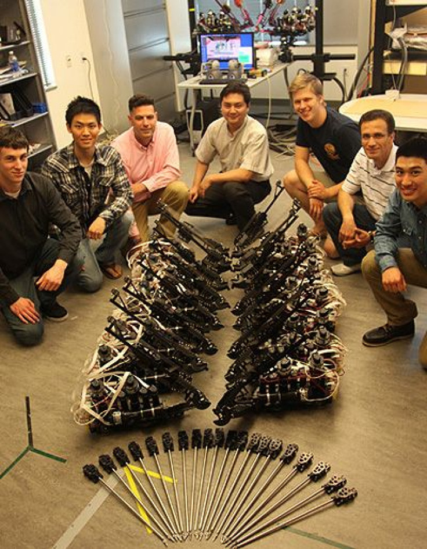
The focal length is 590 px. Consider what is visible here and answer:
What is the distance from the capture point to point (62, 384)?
255cm

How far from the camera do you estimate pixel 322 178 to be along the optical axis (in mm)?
3516

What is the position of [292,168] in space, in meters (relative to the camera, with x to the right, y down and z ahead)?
(0.63, -0.84, 4.75)

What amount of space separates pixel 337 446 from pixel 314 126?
6.10ft

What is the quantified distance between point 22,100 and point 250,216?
87.0 inches

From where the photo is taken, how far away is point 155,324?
2.44 meters

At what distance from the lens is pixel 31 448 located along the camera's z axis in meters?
2.22

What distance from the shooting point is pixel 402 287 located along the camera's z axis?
2.38 m

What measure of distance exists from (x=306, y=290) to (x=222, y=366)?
1.69 feet

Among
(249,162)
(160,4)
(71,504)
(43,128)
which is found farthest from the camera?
(160,4)

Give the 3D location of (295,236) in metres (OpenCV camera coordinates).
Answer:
(0.48, -0.22, 3.48)

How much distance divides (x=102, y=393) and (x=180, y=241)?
3.81 ft

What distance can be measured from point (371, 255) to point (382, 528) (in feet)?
3.75

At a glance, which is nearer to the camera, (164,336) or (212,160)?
(164,336)

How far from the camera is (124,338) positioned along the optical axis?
93.1 inches

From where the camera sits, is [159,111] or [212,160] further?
[159,111]

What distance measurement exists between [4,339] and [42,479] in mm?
1000

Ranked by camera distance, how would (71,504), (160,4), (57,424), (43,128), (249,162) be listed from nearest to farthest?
(71,504) → (57,424) → (249,162) → (43,128) → (160,4)

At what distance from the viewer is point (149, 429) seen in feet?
7.48

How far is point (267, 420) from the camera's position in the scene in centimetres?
227

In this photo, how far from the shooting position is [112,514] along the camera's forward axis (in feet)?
6.35

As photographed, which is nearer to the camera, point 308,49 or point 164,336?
point 164,336

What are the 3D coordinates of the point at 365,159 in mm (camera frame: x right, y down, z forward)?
(746, -565, 2916)
